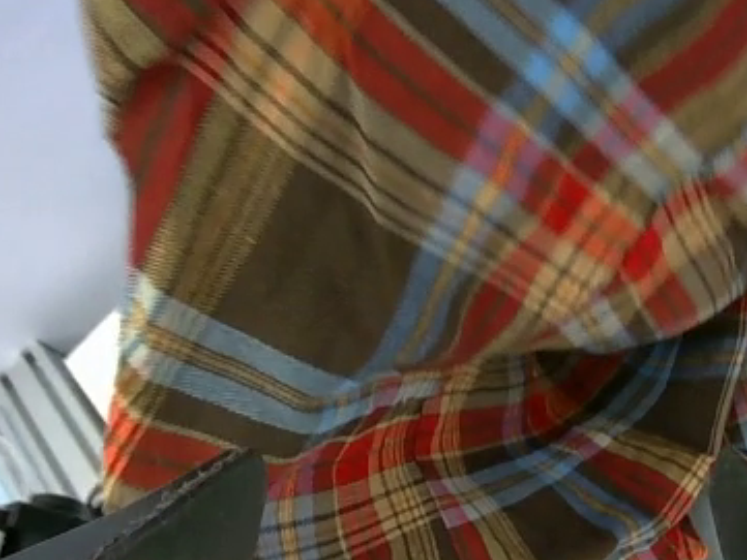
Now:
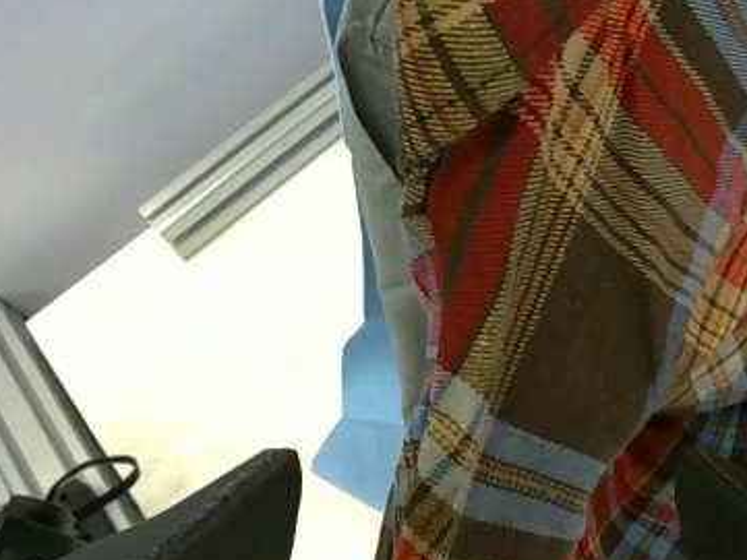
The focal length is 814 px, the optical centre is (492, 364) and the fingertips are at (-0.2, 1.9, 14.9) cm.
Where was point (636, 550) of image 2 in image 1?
[522, 471]
